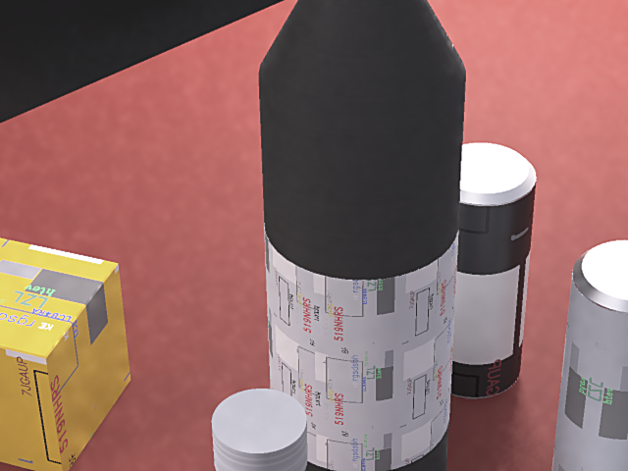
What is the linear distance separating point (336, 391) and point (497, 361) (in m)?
0.141

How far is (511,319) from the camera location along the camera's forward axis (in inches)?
32.22

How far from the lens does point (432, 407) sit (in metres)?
0.743

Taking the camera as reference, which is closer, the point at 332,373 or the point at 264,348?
the point at 332,373

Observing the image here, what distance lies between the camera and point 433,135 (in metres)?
0.649

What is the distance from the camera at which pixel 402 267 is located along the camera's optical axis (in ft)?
2.232

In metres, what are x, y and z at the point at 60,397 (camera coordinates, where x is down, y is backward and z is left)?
(0.080, -0.781, 0.125)

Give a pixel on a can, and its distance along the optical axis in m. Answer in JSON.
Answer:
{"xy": [492, 269], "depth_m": 0.792}

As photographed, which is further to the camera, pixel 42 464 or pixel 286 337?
pixel 42 464

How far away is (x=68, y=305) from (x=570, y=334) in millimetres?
248

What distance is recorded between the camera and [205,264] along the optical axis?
0.949 metres

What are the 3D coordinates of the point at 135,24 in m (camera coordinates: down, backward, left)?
(-0.335, -2.508, 0.282)

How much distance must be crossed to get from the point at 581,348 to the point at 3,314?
28.3cm

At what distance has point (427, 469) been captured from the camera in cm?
76.5

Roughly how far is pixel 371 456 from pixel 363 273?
0.108 meters

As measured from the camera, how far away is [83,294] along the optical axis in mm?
795

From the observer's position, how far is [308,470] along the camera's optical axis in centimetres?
75.8

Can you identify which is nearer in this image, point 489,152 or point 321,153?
point 321,153
